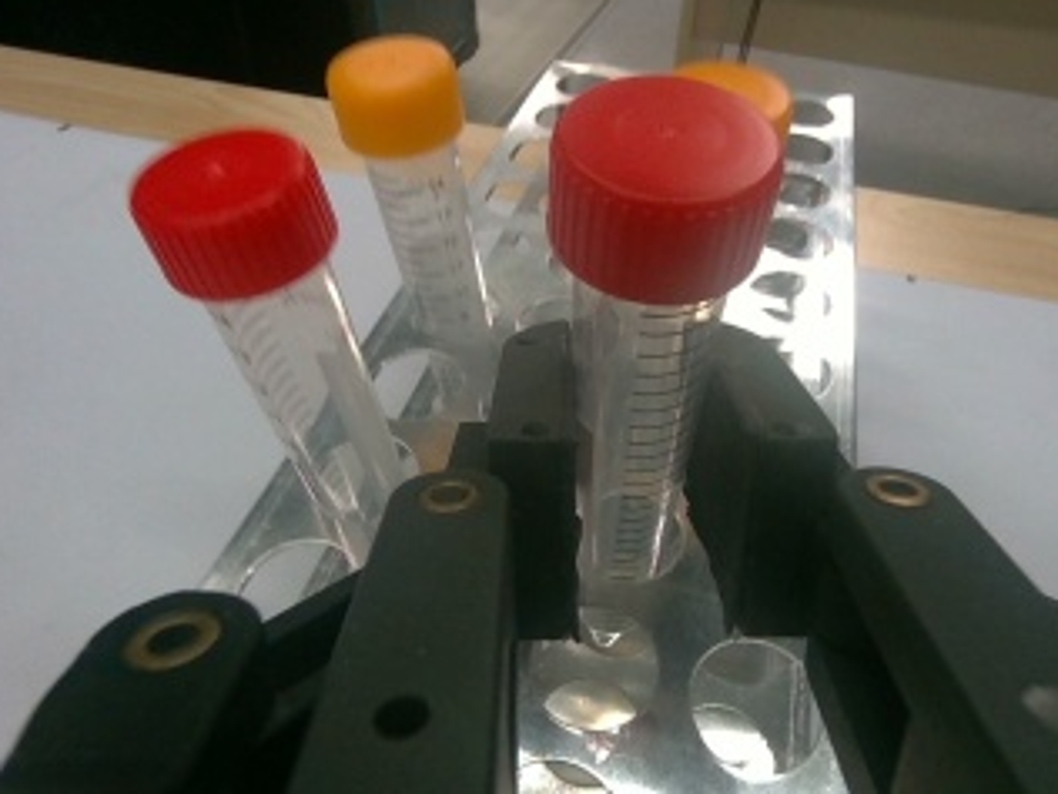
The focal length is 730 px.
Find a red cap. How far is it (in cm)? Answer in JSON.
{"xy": [664, 149], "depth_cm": 5.8}
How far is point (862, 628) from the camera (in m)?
0.071
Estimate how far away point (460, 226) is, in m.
0.136
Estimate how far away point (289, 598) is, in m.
0.101
